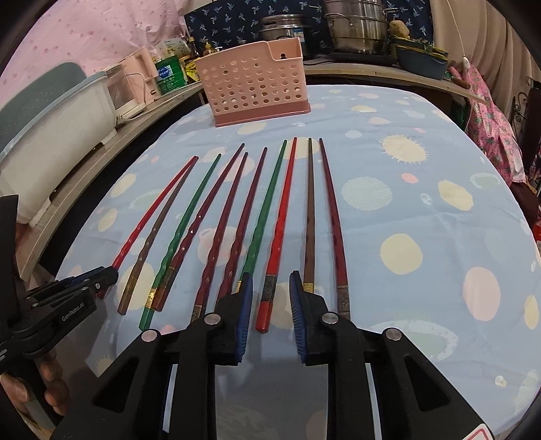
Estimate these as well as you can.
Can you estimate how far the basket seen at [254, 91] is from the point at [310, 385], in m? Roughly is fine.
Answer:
The distance is about 0.39 metres.
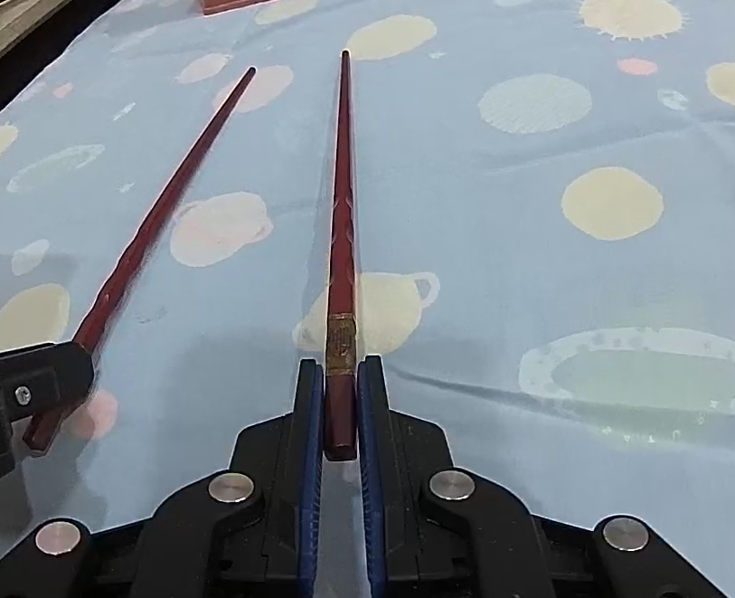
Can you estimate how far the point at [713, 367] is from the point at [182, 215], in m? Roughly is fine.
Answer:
The distance is about 0.20 metres.
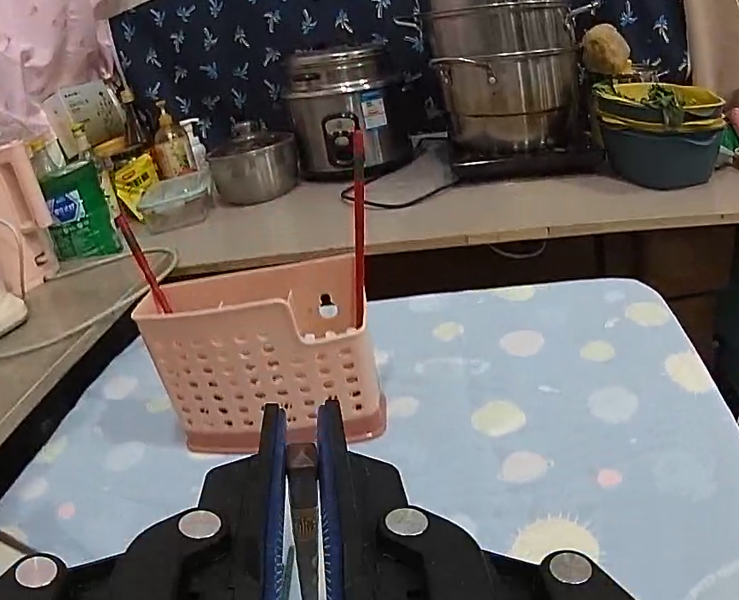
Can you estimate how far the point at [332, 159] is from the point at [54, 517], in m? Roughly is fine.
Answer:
The distance is about 0.80 metres.
